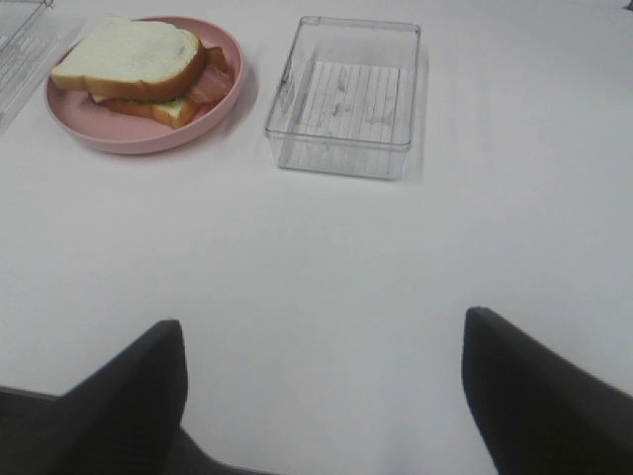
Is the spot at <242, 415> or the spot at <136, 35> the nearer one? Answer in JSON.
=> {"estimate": "spot at <242, 415>"}
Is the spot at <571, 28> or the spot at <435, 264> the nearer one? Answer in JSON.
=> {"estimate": "spot at <435, 264>"}
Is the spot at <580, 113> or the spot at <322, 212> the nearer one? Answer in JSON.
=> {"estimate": "spot at <322, 212>"}
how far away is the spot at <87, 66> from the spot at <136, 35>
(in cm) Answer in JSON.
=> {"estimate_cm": 6.3}
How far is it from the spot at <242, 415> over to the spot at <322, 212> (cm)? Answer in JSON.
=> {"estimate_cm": 18.3}
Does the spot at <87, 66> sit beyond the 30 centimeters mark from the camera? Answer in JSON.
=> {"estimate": true}
